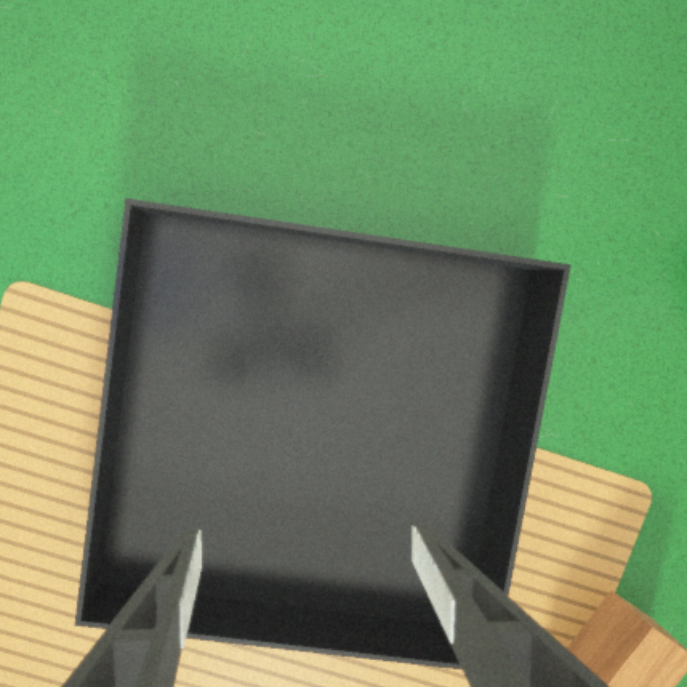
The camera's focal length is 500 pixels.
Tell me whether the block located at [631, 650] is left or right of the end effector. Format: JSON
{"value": "right"}

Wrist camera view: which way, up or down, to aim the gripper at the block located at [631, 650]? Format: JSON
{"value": "down"}

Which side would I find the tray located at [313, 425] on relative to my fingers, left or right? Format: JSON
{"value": "right"}

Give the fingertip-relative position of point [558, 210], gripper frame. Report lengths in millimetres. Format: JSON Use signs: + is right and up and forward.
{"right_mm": 146, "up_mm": 113, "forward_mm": 134}

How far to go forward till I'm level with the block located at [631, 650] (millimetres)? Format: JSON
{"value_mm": 99}

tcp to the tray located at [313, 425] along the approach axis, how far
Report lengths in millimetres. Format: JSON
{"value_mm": 125}

